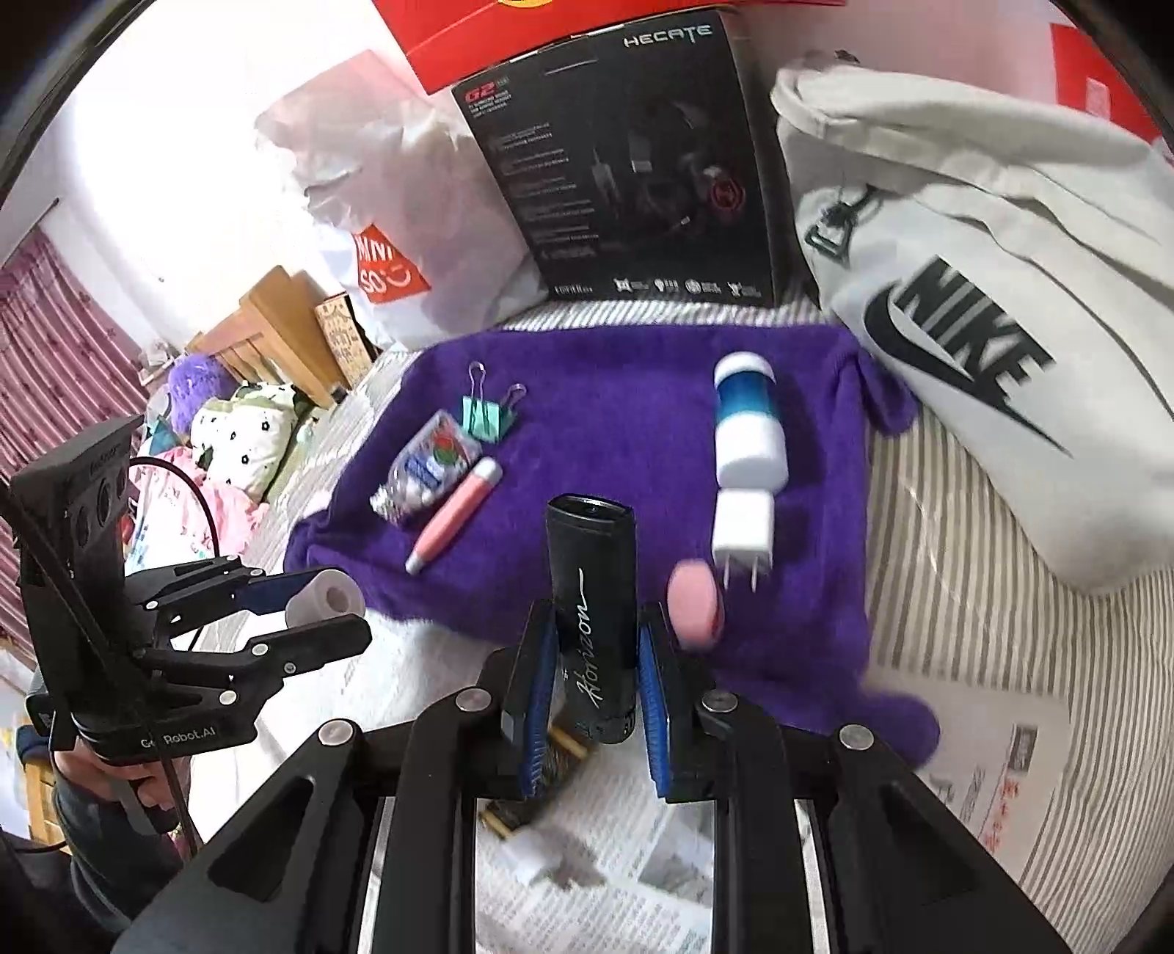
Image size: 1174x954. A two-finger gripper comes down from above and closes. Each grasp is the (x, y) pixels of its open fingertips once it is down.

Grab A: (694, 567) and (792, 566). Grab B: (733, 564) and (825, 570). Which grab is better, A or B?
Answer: A

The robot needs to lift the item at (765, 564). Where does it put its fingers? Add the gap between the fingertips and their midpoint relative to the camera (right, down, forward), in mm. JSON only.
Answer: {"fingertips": [[693, 541], [795, 543]], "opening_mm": 49, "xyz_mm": [70, 21, 205]}

